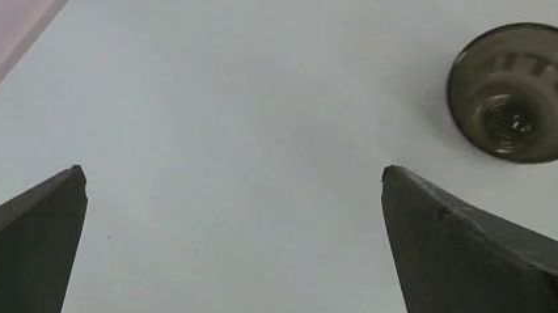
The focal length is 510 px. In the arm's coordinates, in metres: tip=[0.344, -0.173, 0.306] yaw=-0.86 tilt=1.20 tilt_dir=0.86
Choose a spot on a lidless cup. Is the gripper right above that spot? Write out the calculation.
Lidless cup: pixel (528, 92)
Spot straight below the gripper: (370, 237)
Gap right in the image: about 0.127 m
Gap up in the image: about 0.102 m
Image right, in the arm's axes = (cos(yaw), sin(yaw)) = (cos(-0.86), sin(-0.86)) = (0.652, -0.758)
Image up, in the arm's axes = (-sin(yaw), cos(yaw)) = (0.758, 0.652)
Move = gap right * image right + gap up * image up = 0.127 * (0.652, -0.758) + 0.102 * (0.758, 0.652) = (0.160, -0.030) m
Target = tip + move = (0.344, -0.173) + (0.160, -0.030) = (0.504, -0.203) m
Distance to move = sqrt(0.160^2 + (-0.030)^2) = 0.163 m
Lined up (within 0.02 m)? 0.163 >= 0.02, so no
